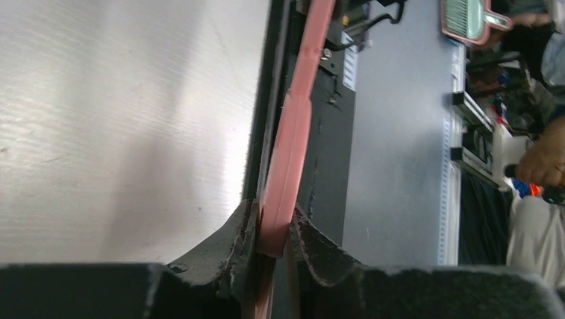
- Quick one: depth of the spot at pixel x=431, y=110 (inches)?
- Its depth is about 25.2 in.
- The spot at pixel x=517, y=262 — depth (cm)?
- The spot at pixel x=517, y=262 sits about 88.8 cm away.
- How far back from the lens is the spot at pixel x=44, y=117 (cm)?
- About 19.2 cm from the camera.
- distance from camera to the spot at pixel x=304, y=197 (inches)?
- Its depth is about 14.1 in.
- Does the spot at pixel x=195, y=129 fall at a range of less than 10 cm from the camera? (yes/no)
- no
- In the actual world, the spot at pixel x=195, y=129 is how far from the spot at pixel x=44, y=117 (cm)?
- The distance is about 10.4 cm.
